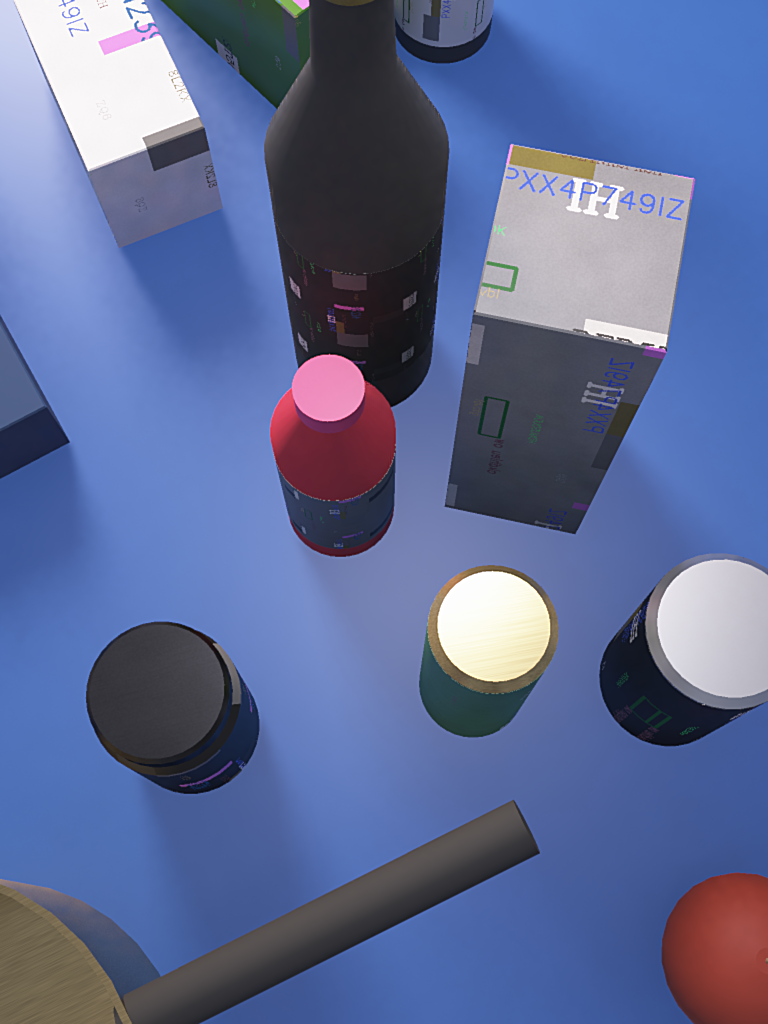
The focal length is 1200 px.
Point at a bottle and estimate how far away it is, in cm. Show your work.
Position in the image: (335, 457)
Edges: (274, 456), (395, 456)
Size in the image = 395 − 274 = 121 px
Actual size ≈ 5.4 cm
Distance = focal length × actual size / size in the image = 1200 × 5.4 / 121 = 53.6 cm
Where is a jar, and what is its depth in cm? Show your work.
Position in the image: (172, 707)
Edges: (136, 772), (212, 640)
Size in the image = √((212 − 136)² + (772 − 640)²) = 152 px
Actual size ≈ 6.5 cm
Distance = focal length × actual size / size in the image = 1200 × 6.5 / 152 = 51.3 cm
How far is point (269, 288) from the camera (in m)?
0.681
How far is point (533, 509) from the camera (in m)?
0.612
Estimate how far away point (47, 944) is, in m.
0.566
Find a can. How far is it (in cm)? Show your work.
Position in the image: (485, 649)
Edges: (429, 615), (534, 684)
Size in the image = √((534 − 429)² + (684 − 615)²) = 126 px
Actual size ≈ 5.0 cm
Distance = focal length × actual size / size in the image = 1200 × 5.0 / 126 = 47.6 cm
